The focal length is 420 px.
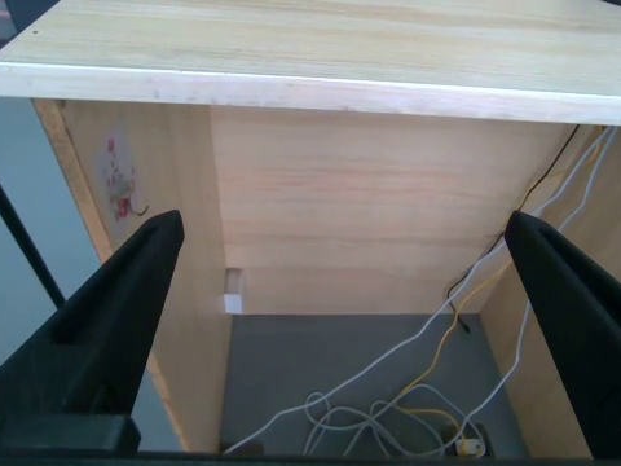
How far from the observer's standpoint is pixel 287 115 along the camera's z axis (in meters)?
0.785

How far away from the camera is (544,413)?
0.979 m

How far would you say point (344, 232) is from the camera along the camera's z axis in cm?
99.9

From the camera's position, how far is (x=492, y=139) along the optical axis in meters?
0.846

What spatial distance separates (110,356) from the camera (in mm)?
87

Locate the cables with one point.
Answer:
(395, 414)

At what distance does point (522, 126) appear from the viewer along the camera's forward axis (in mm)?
827

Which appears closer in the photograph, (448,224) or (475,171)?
(475,171)

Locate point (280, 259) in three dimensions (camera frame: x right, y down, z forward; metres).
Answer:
(-0.070, 0.064, 1.052)

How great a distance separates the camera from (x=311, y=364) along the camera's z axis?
3.679 ft

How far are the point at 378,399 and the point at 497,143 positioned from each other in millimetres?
663

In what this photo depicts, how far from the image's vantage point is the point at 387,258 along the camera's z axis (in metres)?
1.073

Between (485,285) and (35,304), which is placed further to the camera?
(35,304)

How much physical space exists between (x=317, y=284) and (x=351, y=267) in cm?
10.3

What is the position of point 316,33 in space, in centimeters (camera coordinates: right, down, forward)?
(0.4, -11.7, 25.7)

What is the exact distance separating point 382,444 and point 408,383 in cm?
16.7

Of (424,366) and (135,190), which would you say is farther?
(424,366)

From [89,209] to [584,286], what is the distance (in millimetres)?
295
